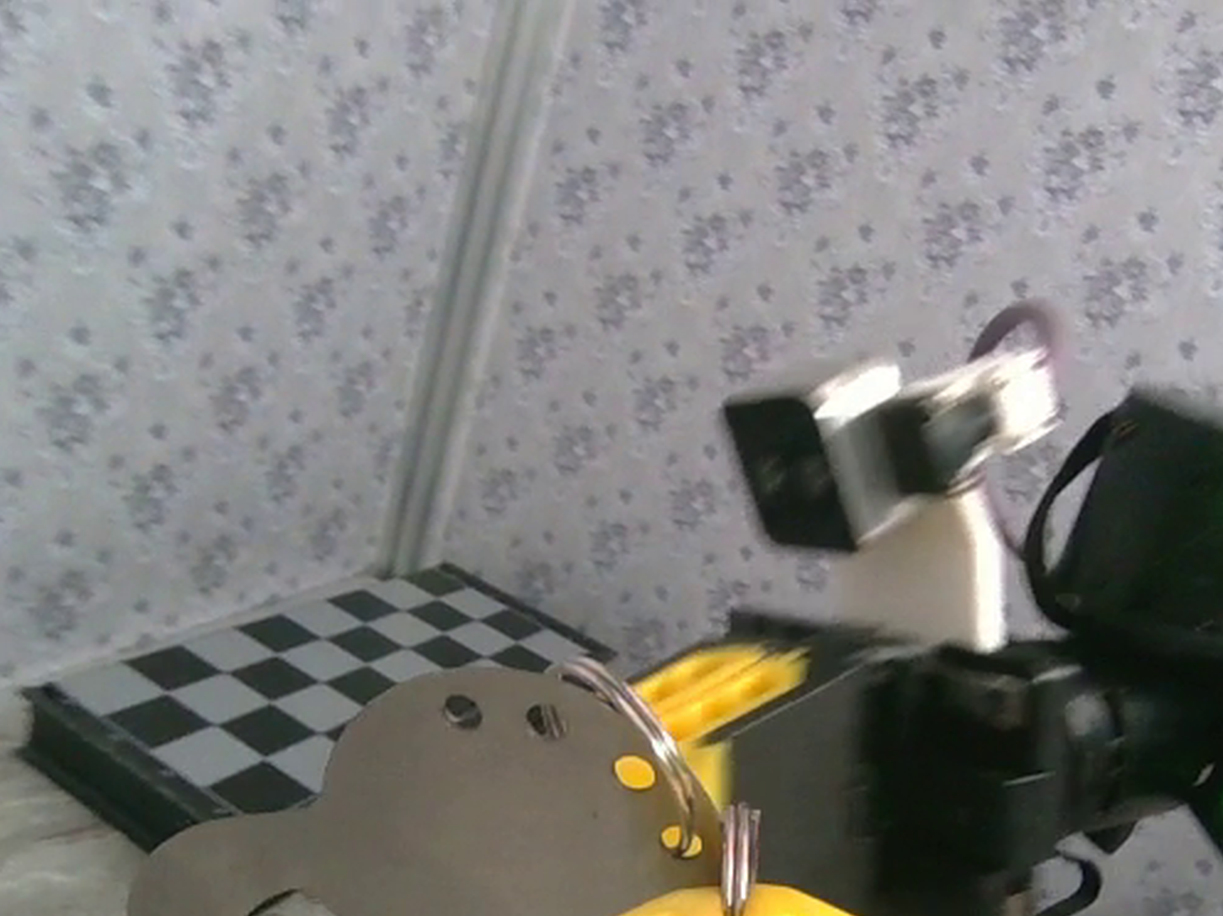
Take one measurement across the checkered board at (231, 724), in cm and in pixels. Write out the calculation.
Physical size ≈ 35.9 cm
Opposite edges: (56, 780), (556, 623)
Size in pixels = √((556 - 56)² + (780 - 623)²) = 524 px
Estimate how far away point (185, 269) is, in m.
0.590
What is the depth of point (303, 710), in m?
0.583
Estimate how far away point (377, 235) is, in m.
0.722
